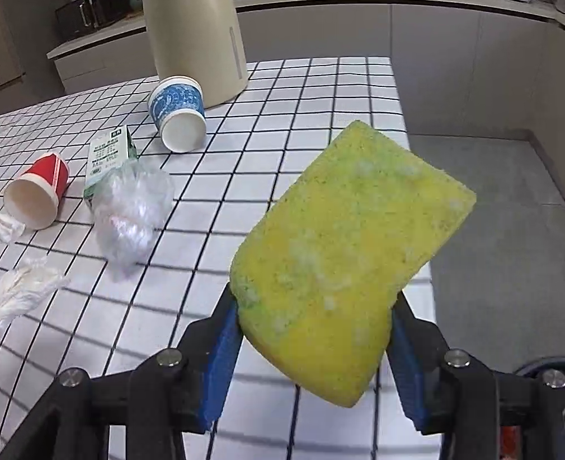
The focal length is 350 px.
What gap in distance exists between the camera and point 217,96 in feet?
1.401

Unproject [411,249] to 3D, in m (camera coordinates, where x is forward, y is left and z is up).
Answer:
(0.104, -0.041, -0.007)

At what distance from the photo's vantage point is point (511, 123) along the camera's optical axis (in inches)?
60.61

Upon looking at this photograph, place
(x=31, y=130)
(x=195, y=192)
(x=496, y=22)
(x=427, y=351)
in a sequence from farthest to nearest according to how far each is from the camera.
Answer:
1. (x=496, y=22)
2. (x=31, y=130)
3. (x=195, y=192)
4. (x=427, y=351)

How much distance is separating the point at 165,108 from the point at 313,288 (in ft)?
1.061

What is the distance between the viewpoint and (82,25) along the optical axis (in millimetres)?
1619

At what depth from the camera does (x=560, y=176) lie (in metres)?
1.268

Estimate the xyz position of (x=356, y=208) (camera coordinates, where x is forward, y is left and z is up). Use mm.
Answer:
(111, -24, 7)

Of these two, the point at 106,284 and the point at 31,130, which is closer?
the point at 106,284

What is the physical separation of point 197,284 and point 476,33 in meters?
1.678

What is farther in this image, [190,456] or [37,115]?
[37,115]

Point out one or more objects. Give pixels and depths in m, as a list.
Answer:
- tall cream thermos jug (189, 19): 0.352 m
- black-and-white checked tablecloth (307, 97): 0.420 m

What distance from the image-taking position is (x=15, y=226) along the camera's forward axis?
1.113 feet

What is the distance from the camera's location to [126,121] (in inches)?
18.25

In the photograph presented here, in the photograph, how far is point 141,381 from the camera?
2.60 inches

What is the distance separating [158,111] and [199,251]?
7.44 inches

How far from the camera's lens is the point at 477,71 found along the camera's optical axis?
1376 millimetres

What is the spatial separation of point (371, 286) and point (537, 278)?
1.377 meters
